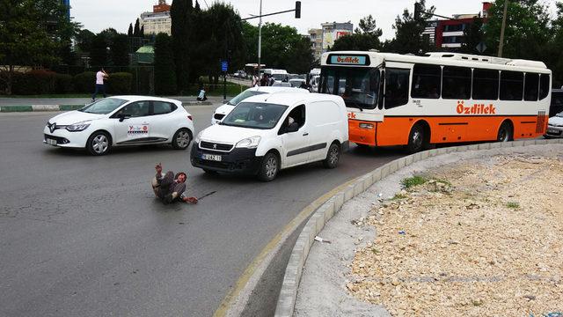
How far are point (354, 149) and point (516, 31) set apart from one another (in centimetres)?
6555

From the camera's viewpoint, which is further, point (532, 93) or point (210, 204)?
point (532, 93)

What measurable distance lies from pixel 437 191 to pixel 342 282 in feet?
19.4

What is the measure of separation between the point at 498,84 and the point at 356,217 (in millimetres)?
12369

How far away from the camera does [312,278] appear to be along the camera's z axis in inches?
228

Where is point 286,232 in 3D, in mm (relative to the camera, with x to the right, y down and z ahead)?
(70, 1057, 7973)

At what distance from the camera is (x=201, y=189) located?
10602 millimetres

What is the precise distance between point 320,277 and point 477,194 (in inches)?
245

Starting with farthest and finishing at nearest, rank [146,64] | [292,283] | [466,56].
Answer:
[146,64]
[466,56]
[292,283]

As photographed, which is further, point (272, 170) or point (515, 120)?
point (515, 120)

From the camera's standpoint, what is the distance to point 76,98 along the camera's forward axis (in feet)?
107

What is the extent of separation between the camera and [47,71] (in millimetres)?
35250

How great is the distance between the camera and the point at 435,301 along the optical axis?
5355 millimetres

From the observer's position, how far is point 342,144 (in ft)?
45.7

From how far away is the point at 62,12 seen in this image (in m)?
63.2

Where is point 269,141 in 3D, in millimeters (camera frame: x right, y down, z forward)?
(-246, -355, 11477)

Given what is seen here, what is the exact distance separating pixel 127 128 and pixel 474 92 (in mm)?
10936

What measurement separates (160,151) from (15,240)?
340 inches

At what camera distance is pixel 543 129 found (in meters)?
21.6

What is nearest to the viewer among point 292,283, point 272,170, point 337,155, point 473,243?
point 292,283

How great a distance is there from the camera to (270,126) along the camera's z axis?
468 inches

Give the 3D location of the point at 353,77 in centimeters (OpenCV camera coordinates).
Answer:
(205, -230, 1584)

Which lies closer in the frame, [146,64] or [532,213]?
[532,213]
